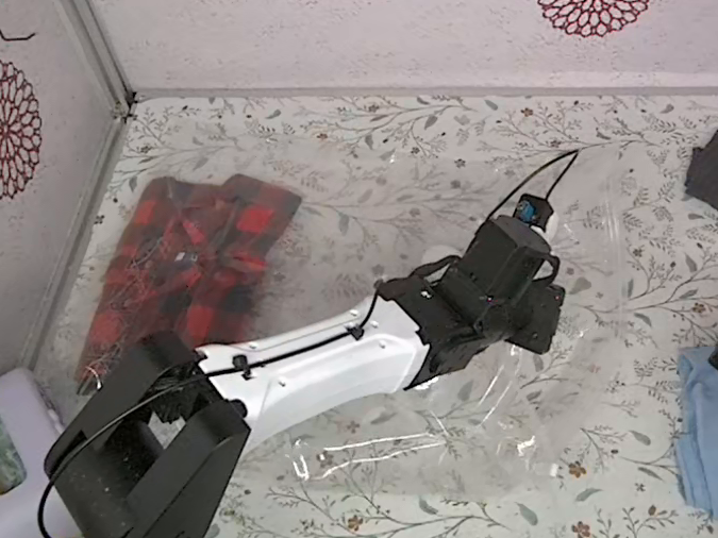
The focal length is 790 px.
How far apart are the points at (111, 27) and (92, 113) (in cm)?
14.3
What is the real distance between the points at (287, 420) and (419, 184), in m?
0.627
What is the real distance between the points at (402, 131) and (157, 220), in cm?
36.9
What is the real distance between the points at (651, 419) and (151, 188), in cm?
73.5
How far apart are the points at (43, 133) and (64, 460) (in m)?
0.707
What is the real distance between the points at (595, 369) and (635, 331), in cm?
7.3
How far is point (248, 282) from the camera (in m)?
1.005
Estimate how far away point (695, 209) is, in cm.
109.7
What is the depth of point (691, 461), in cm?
86.1
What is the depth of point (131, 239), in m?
1.028
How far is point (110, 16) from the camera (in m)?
1.159
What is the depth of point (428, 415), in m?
0.911
